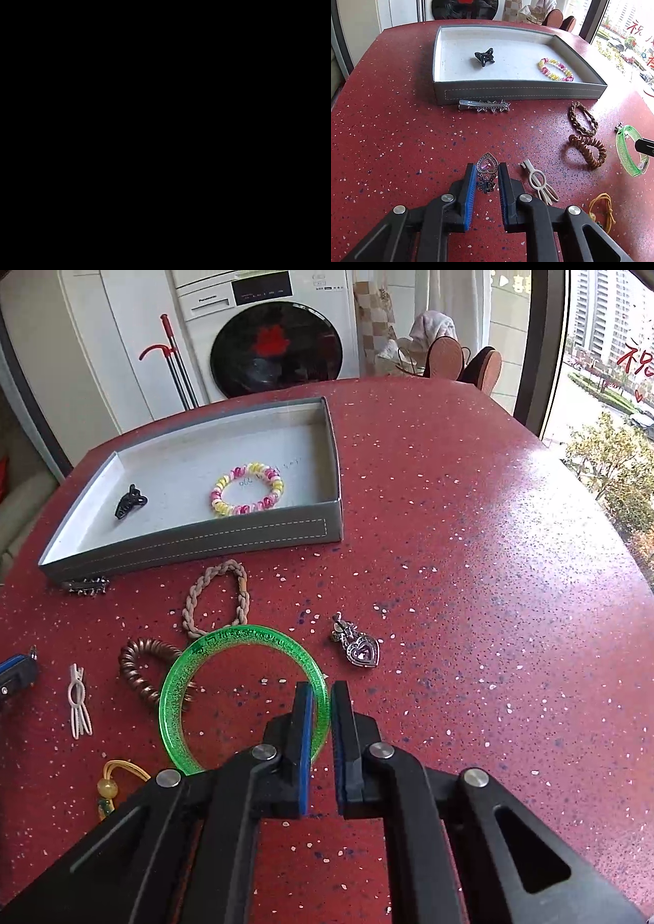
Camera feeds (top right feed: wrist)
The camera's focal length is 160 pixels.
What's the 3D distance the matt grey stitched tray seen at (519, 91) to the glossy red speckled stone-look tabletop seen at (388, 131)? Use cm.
16.8
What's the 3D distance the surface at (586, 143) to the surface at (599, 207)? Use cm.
8.2
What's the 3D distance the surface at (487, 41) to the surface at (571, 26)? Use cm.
83.5
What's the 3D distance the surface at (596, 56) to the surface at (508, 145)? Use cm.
49.3
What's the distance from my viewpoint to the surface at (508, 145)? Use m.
0.167
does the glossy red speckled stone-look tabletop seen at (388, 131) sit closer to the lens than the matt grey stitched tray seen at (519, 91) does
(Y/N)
Y
